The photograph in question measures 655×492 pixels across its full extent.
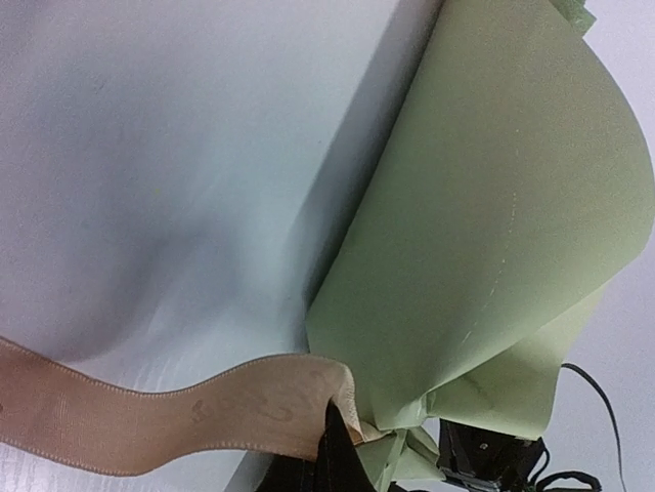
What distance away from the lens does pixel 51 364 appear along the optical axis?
2.58 inches

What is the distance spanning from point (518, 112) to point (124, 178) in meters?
0.141

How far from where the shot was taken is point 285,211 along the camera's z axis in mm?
121

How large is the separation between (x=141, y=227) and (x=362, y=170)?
0.326 ft

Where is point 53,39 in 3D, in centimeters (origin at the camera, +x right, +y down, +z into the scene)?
(-5.2, -4.0, 4.7)

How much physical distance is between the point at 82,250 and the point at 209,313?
0.049 m

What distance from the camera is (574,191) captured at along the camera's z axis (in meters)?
0.111

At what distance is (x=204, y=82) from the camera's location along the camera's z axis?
0.258 ft

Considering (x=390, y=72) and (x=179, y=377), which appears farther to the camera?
(x=390, y=72)

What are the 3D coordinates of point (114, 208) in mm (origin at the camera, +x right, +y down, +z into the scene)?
(-48, -7, 72)

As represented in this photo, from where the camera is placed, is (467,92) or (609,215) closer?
(609,215)

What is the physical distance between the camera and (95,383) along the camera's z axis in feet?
0.243

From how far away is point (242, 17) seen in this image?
7.8 centimetres

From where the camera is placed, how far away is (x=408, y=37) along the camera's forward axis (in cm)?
14.2

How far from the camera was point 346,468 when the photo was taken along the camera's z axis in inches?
2.40

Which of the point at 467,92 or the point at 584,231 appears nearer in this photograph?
the point at 584,231

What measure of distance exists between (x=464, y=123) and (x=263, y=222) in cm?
9.0

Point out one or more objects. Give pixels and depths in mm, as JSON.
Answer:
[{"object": "ribbon", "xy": [154, 415], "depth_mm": 84}]
